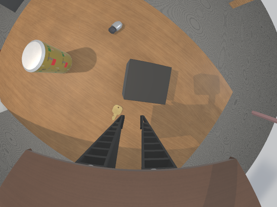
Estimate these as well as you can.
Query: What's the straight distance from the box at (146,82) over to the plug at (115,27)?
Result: 16cm
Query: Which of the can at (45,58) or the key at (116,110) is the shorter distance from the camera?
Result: the can
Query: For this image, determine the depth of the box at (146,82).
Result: 22cm
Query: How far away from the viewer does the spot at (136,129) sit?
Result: 32cm
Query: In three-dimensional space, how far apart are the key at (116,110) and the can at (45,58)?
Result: 20cm
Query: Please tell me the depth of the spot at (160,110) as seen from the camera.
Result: 32cm
